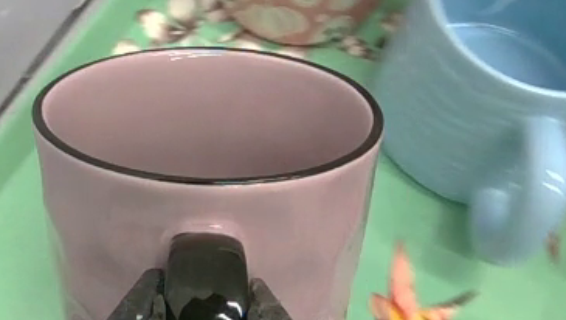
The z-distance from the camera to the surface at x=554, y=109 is 0.24 m.
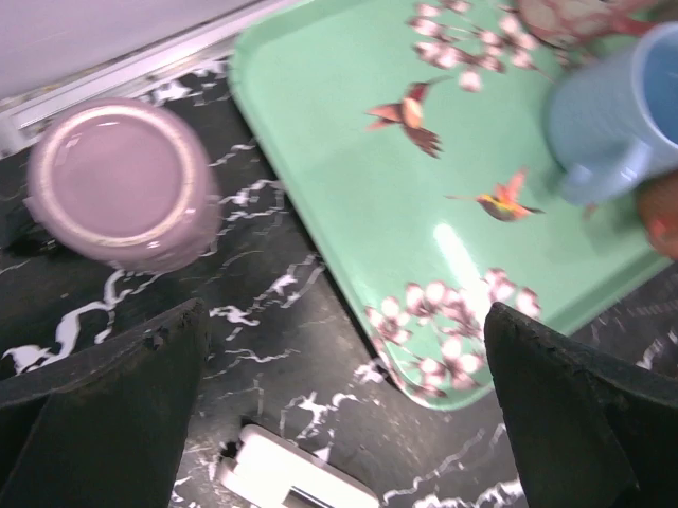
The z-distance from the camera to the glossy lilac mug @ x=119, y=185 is 0.22 m.
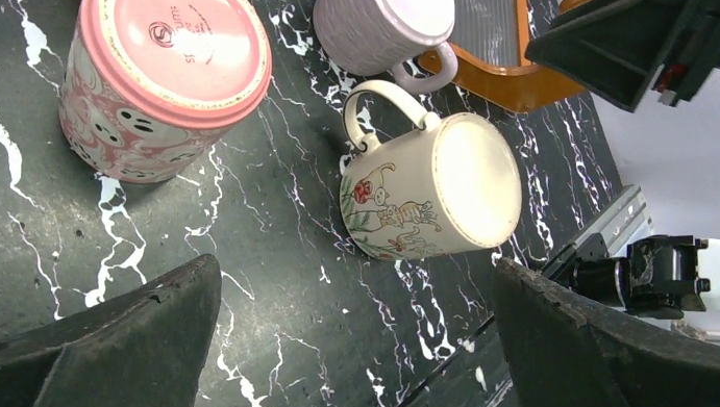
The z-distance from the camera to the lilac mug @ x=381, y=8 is 0.34 m.
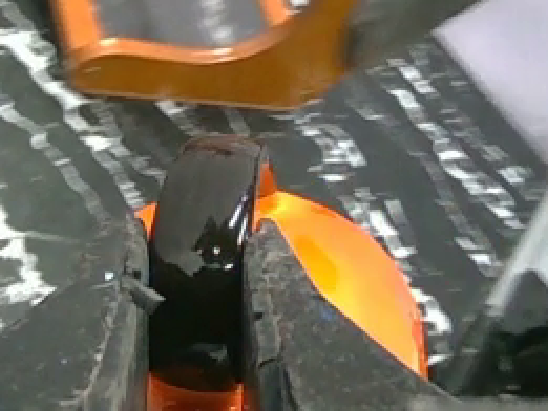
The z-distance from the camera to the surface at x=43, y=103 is 0.49 m.
